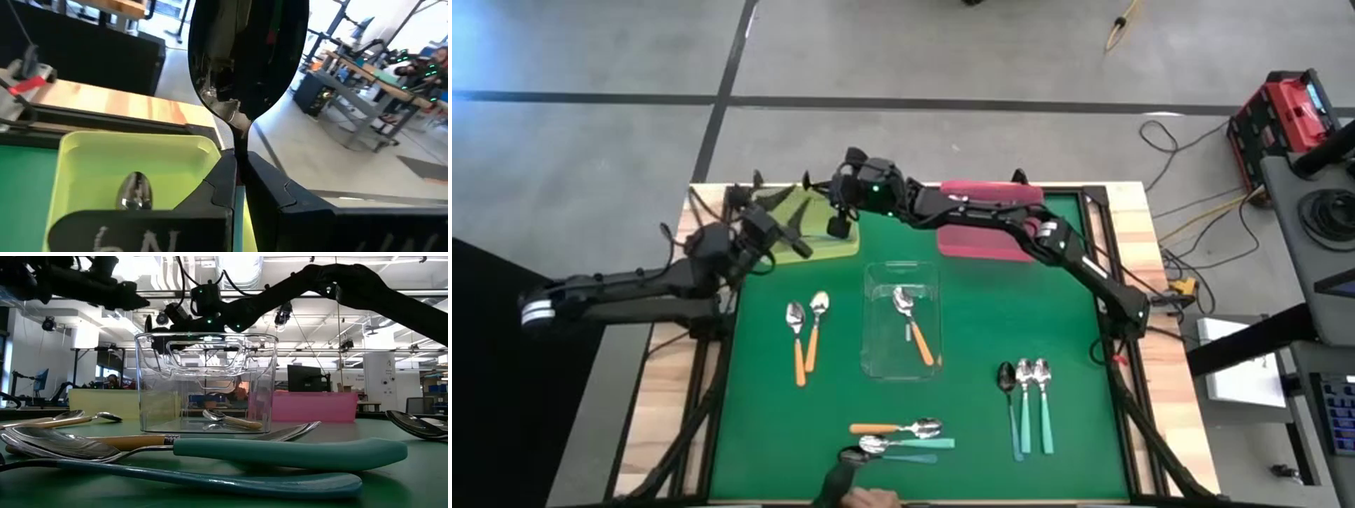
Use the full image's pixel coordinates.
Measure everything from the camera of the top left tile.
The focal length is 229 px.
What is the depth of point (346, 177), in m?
2.190
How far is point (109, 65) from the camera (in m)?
1.232
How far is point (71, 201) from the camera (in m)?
0.258
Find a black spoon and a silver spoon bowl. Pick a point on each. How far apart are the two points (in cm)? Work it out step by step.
Black spoon: pixel (249, 56), depth ≈ 9.6 cm
Silver spoon bowl: pixel (134, 191), depth ≈ 26.9 cm
Gap in the image plane ≈ 15.7 cm
Depth gap = 26.9 − 9.6 = 17.3 cm
Straight-line distance = √(gap in the image plane² + depth gap²) = √(15.7² + 17.3²) = 23.4 cm
